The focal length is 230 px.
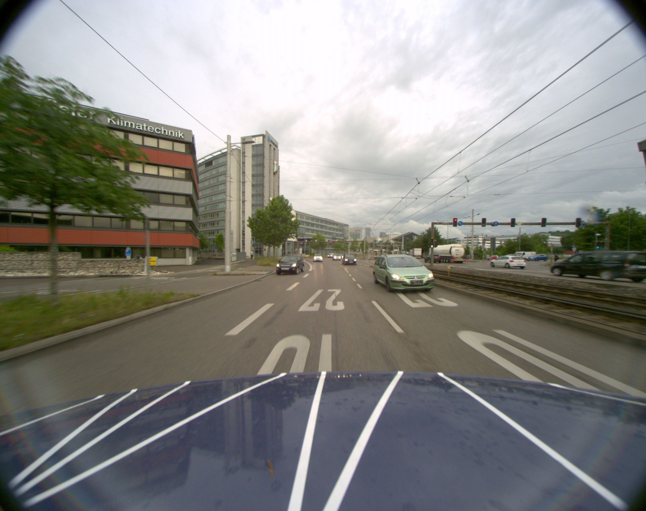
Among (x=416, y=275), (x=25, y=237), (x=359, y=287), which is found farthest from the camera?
(x=25, y=237)

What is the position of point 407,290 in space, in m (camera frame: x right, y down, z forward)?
(3.68, 1.44, 10.03)

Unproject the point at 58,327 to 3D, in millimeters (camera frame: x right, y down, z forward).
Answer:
(-5811, 1522, 4966)

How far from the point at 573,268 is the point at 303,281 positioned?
17.9 meters

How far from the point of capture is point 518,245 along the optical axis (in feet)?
238

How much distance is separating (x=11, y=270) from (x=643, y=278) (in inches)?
1393

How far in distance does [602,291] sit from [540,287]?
199 cm

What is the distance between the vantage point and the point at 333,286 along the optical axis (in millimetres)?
12261

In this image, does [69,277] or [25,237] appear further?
[25,237]

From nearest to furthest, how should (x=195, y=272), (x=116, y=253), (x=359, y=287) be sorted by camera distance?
(x=359, y=287) → (x=195, y=272) → (x=116, y=253)

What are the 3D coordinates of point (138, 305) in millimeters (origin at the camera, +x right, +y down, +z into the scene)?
(-5717, 1466, 6992)

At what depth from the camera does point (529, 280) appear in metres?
13.4

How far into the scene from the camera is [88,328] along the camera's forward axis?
5.12m

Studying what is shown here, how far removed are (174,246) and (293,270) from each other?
2566cm

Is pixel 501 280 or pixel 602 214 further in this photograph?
pixel 602 214

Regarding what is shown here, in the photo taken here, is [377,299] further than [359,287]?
No

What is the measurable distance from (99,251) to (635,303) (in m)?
47.6

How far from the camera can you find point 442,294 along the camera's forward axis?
8.98m

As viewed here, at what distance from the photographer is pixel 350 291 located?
10398 millimetres

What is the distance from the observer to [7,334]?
4263 mm

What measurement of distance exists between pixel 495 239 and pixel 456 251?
30.6 metres

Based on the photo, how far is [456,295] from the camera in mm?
8276

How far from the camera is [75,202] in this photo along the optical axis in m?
5.77
